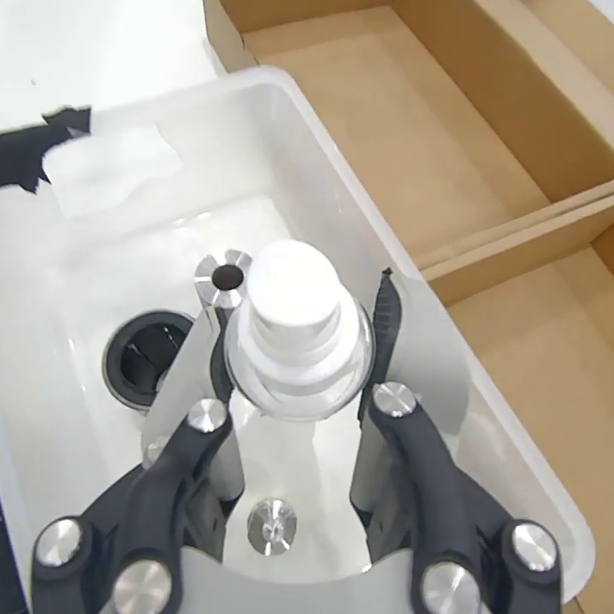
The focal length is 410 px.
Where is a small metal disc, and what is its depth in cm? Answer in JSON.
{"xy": [272, 524], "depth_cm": 23.6}
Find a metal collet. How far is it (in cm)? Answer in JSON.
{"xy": [222, 275], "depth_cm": 23.7}
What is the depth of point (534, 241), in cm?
25.6
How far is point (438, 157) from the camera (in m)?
0.351
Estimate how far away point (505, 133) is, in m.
0.361
